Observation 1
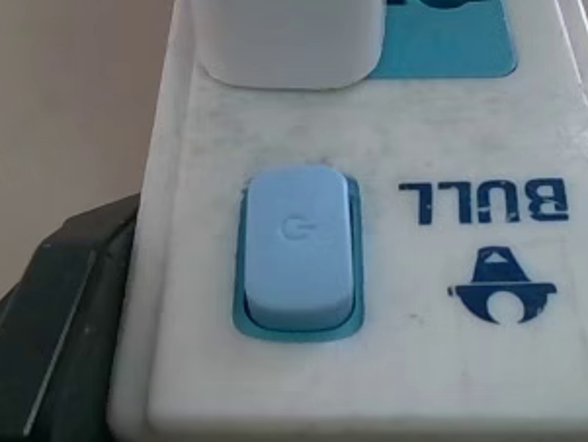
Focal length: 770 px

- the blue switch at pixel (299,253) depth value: 79 millimetres
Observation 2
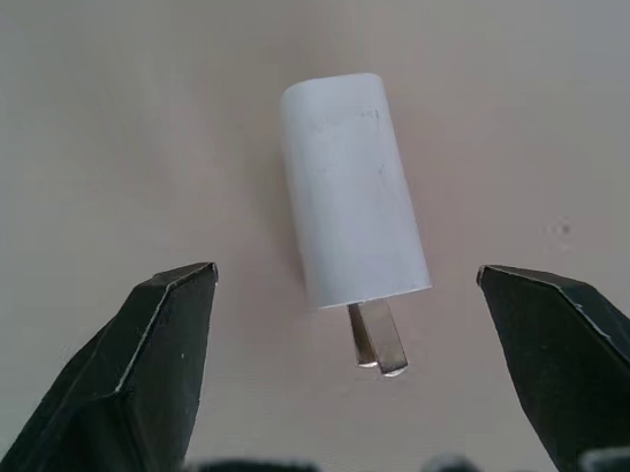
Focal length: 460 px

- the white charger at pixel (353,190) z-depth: 113 millimetres
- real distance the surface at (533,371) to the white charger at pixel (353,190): 56 millimetres
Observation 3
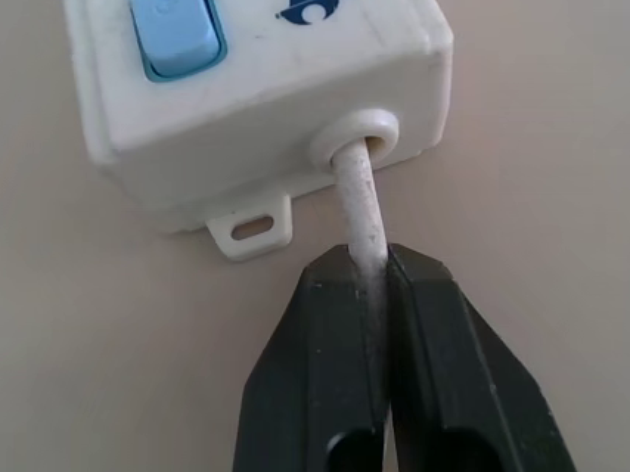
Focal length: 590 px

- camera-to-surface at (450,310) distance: 72 millimetres
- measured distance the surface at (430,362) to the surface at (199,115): 49 millimetres
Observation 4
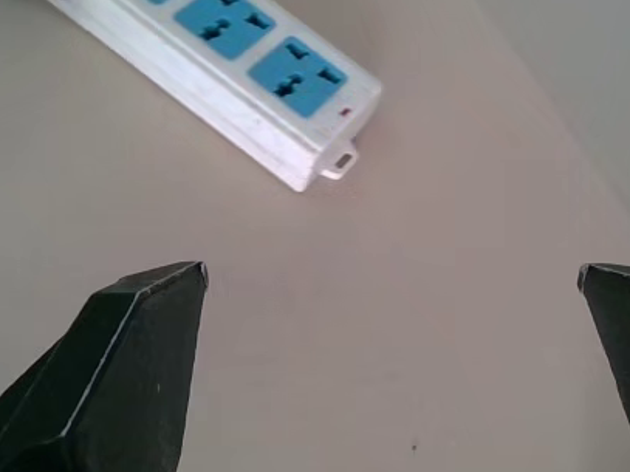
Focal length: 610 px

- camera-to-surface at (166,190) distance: 269 millimetres
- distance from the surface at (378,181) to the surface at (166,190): 103 millimetres
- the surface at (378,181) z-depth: 305 millimetres
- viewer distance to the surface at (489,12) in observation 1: 99 millimetres
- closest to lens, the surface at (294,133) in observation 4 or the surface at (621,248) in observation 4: the surface at (294,133) in observation 4
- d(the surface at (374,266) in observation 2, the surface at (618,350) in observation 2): 54 millimetres
